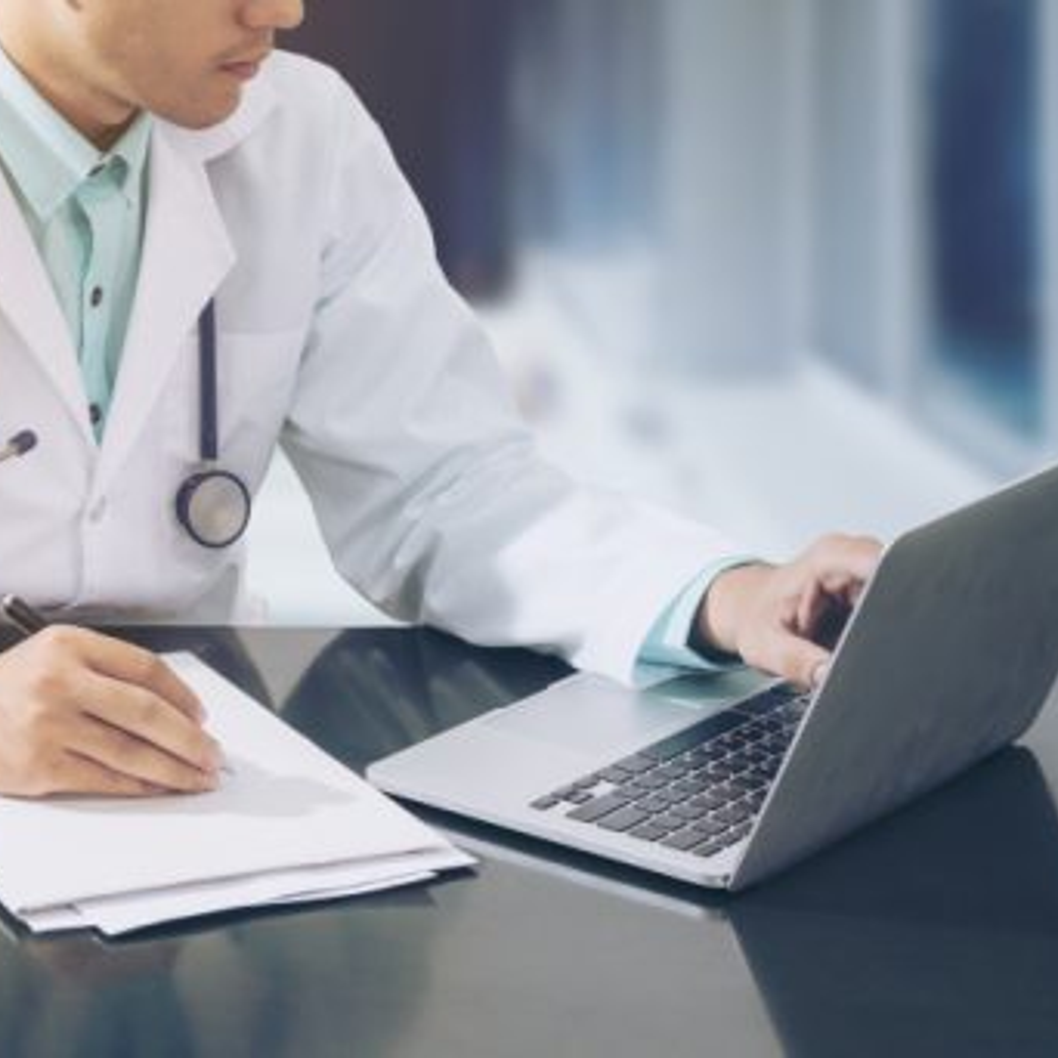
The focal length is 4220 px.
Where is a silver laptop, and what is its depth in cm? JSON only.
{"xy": [836, 737], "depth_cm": 190.7}
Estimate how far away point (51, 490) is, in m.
2.601
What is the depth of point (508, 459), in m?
2.691
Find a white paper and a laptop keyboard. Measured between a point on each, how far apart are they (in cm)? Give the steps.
White paper: pixel (174, 833), depth ≈ 195.7 cm
Laptop keyboard: pixel (691, 781), depth ≈ 205.6 cm
Gap in the image plane ≈ 24.3 cm
Depth gap = 205.6 - 195.7 = 9.9 cm
Distance = √(gap in the image plane² + depth gap²) = √(24.3² + 9.9²) = 26.2 cm
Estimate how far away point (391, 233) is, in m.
2.801
